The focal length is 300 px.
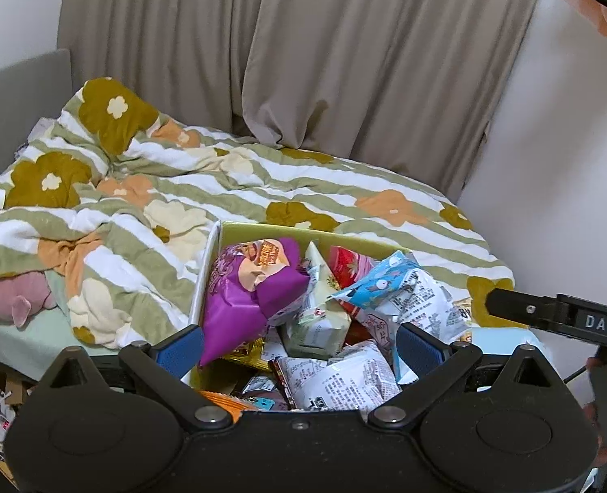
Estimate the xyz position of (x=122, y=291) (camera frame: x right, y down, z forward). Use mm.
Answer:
(-345, 84, 498)

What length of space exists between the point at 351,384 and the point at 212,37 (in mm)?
1297

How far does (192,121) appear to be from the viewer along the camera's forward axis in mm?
1266

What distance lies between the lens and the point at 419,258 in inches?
35.34

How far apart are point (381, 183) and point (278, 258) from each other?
1014 mm

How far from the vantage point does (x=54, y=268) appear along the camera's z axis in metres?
0.488

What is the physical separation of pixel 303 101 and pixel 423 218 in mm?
685

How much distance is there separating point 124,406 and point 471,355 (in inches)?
3.95

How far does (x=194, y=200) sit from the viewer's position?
837 mm

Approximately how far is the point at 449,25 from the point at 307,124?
0.805 m

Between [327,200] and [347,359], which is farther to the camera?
[327,200]

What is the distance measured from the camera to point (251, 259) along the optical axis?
0.242 metres

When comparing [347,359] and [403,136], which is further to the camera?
[403,136]

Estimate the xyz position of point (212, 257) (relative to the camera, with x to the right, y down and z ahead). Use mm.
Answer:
(-90, 11, 291)

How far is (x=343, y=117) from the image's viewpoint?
4.088ft

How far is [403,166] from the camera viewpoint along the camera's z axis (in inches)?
56.44

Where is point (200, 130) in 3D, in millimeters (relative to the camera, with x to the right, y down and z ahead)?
(-445, -504, 1192)

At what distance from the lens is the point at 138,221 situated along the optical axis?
657 millimetres

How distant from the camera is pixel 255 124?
116.8 cm

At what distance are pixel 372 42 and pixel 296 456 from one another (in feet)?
4.409

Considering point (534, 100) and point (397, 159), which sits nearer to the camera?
point (534, 100)
